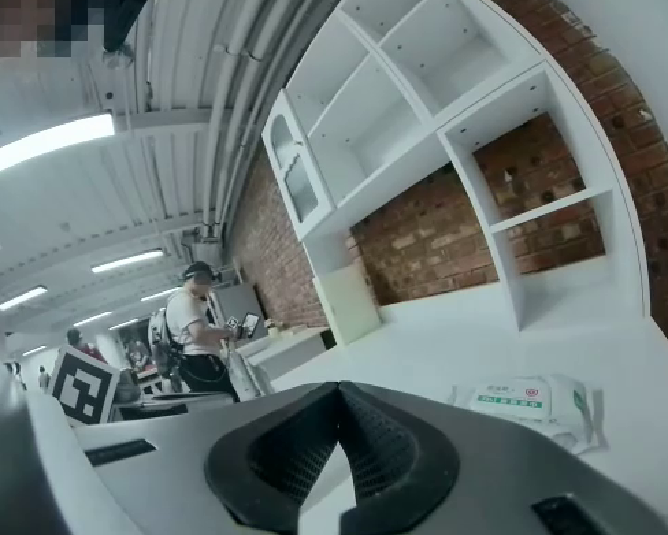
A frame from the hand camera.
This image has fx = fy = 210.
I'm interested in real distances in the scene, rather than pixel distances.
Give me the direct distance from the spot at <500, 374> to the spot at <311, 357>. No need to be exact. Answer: 49 in
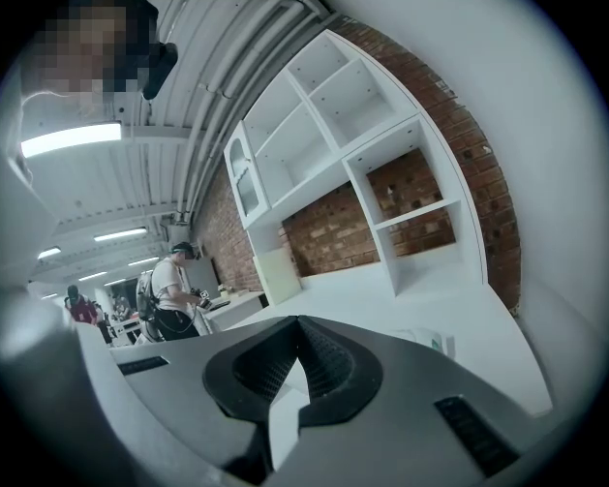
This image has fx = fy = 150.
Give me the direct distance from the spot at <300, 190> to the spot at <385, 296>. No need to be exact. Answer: 21 in
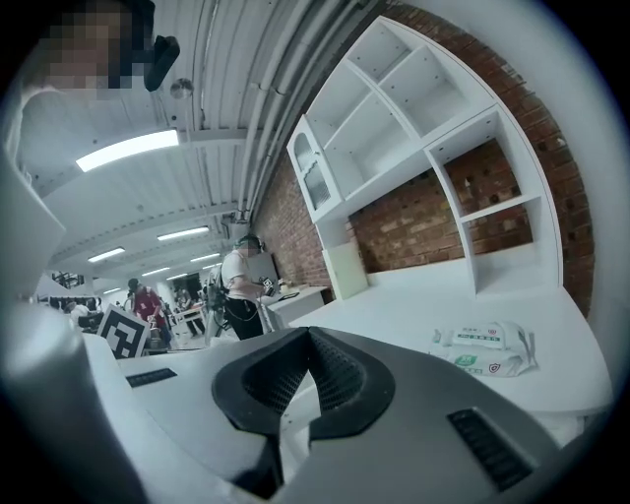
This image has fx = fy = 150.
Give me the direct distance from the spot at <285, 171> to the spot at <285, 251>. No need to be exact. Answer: 44 in
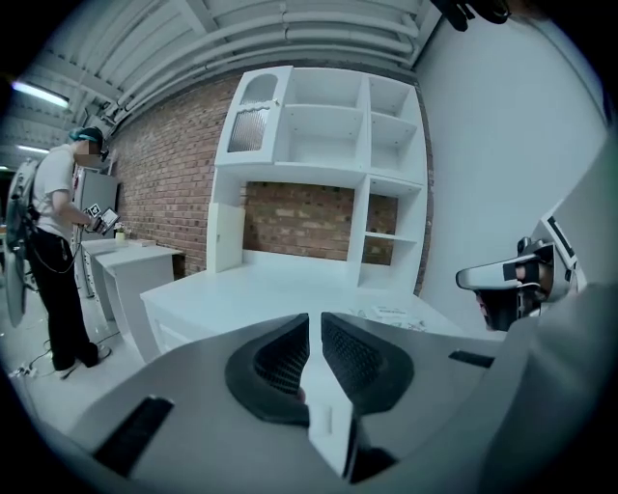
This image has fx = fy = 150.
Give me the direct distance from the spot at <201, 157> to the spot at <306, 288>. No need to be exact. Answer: 48 in
